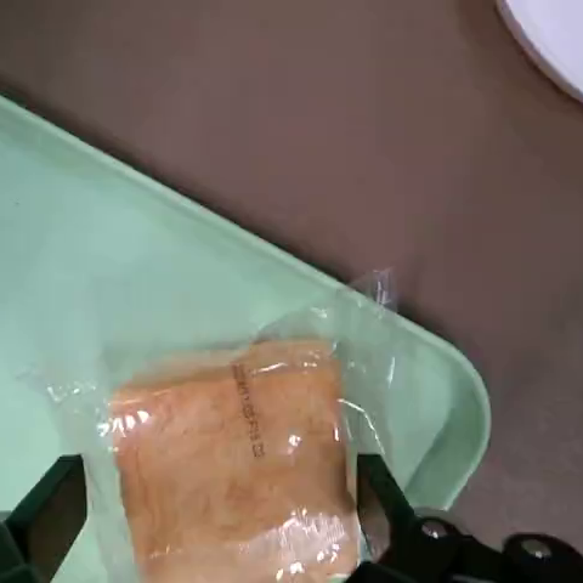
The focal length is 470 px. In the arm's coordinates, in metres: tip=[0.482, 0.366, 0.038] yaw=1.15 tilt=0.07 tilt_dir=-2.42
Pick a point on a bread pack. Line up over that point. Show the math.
Bread pack: pixel (237, 454)
Going straight down, the gripper lands at: (224, 458)
Error right in the picture ~ 0.005 m
Error up in the picture ~ 0.006 m
Picture right, in the arm's axes = (cos(yaw), sin(yaw)) = (cos(1.15), sin(1.15)) = (0.408, 0.913)
Picture up, in the arm's axes = (-sin(yaw), cos(yaw)) = (-0.913, 0.408)
Move = error right * picture right + error up * picture up = 0.005 * (0.408, 0.913) + 0.006 * (-0.913, 0.408) = (-0.003, 0.007) m
Target = tip + move = (0.482, 0.366) + (-0.003, 0.007) = (0.479, 0.373) m
Distance to move = sqrt((-0.003)**2 + 0.007**2) = 0.008 m
Lined up already (within 0.02 m)? 0.008 < 0.02, so yes
